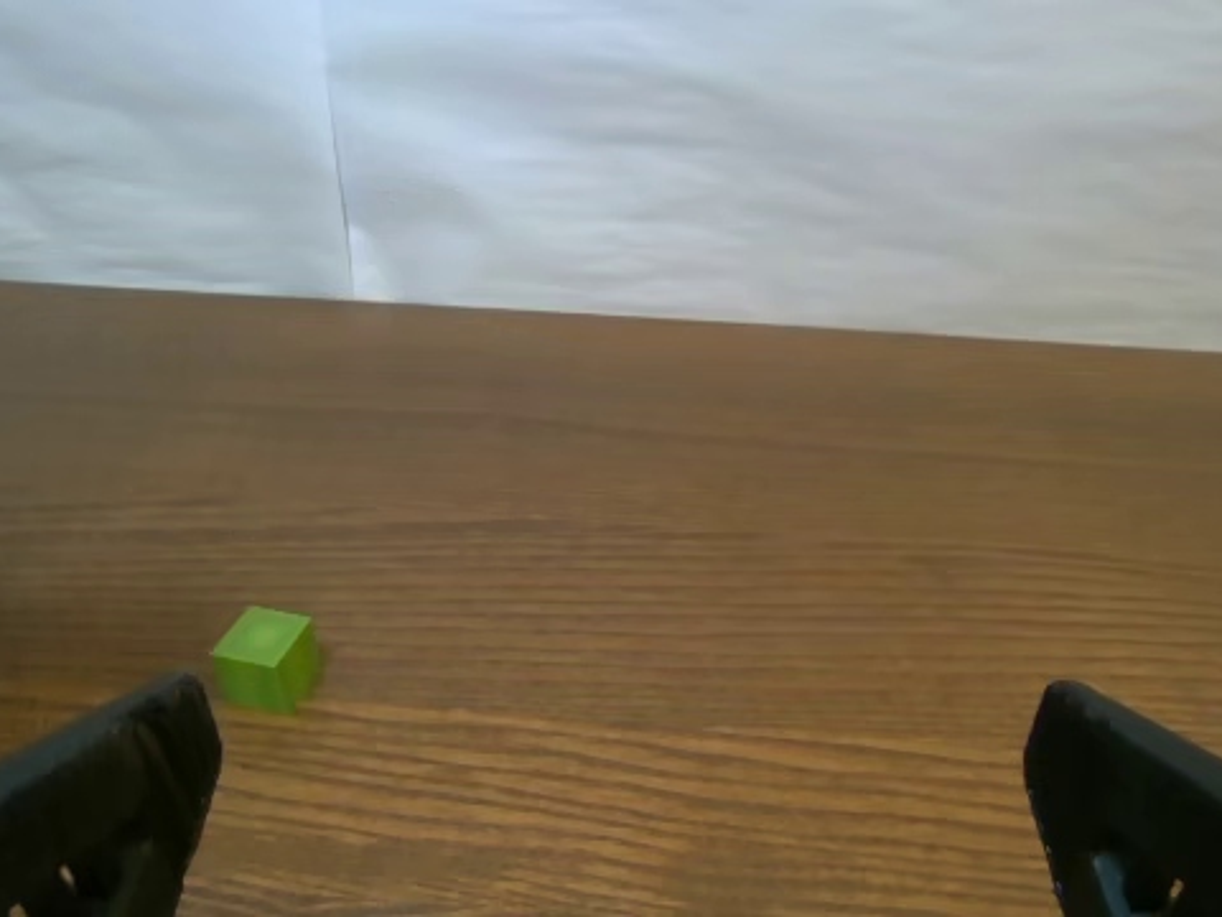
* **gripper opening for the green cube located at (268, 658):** 37 millimeters
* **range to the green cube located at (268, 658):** 297 millimeters
